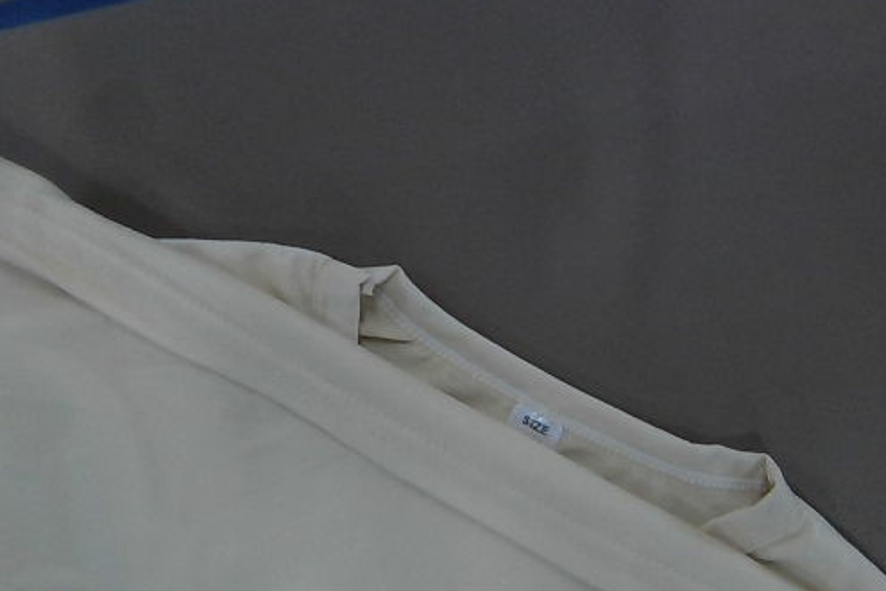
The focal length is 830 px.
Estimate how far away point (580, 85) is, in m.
0.290
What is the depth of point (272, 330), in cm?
30.6
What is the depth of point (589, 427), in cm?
30.9
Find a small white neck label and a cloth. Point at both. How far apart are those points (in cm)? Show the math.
Small white neck label: pixel (527, 419), depth ≈ 31.0 cm
Cloth: pixel (233, 470), depth ≈ 32.2 cm
Offset in the image plane ≈ 11.6 cm
Depth offset = 32.2 - 31.0 = 1.2 cm
Distance = sqrt(offset in the image plane^2 + depth offset^2) = sqrt(11.6^2 + 1.2^2) = 11.7 cm
